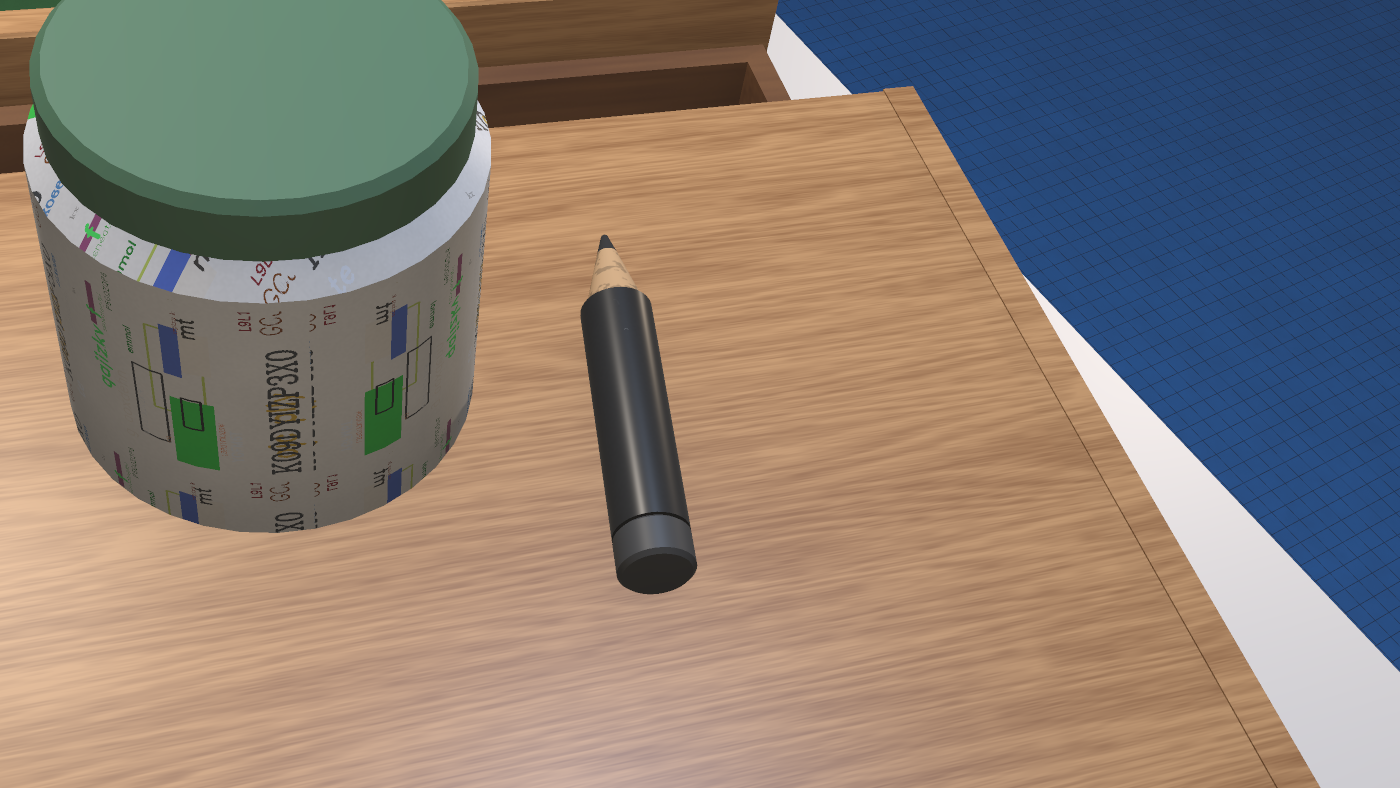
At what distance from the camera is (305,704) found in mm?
339

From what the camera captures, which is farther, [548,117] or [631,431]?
[548,117]

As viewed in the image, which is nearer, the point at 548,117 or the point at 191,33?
the point at 191,33

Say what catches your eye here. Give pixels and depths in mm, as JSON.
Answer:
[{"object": "jar", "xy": [261, 246], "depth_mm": 298}]

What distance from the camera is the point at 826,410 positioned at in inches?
16.17

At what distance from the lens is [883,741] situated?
354 millimetres

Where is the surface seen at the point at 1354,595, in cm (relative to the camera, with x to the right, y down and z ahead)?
(67.7, 20.8, 176.7)

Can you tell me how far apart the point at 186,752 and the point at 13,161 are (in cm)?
23.4

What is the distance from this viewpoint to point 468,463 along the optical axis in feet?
1.26

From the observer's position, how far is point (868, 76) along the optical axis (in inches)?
86.66

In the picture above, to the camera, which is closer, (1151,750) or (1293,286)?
(1151,750)

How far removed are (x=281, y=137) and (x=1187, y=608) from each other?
0.22 metres

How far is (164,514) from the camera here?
1.191ft

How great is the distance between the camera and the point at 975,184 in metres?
2.10

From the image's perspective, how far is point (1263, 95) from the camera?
2.31 m

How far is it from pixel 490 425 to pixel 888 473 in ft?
0.31

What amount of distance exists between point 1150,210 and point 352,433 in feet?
6.22

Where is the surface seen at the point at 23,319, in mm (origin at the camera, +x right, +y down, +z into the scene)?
(-155, -17, 391)
